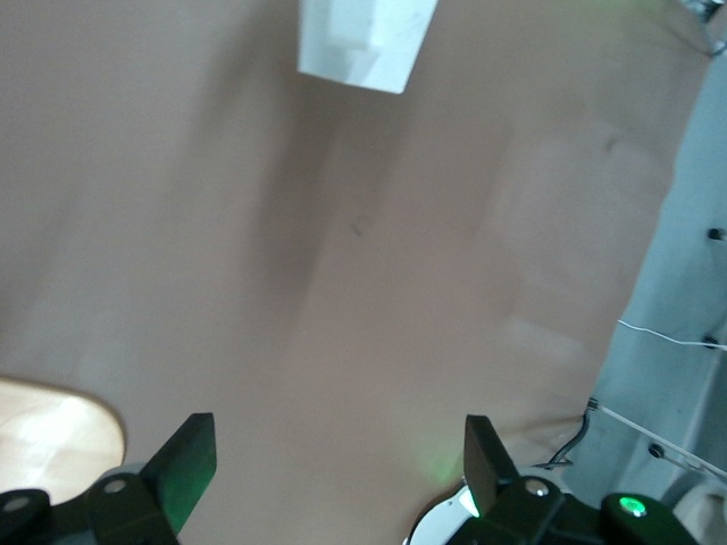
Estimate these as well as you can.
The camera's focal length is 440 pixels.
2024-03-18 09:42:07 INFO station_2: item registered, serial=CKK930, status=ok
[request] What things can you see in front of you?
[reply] I can see a white object at the top, a pale rounded object at the lower left, a white object by my right finger, thin cords, a pale blue-grey area and my two black gripper fingers.
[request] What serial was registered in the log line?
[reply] CKK930
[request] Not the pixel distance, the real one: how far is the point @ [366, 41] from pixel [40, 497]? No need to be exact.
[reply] About 304 millimeters
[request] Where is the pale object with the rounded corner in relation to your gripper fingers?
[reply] It is at the lower left, next to your left finger.
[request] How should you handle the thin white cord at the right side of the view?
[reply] Keep your fingers clear of it so that it doesn't snag or get pulled.
